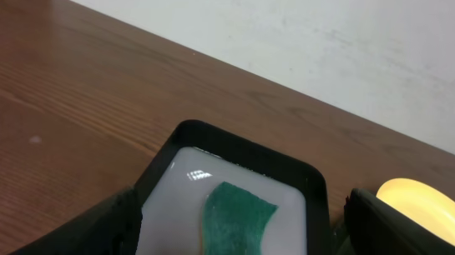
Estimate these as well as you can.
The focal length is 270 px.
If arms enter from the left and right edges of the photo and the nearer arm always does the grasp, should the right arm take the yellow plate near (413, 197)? yes
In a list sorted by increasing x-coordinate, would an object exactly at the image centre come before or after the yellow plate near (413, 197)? before
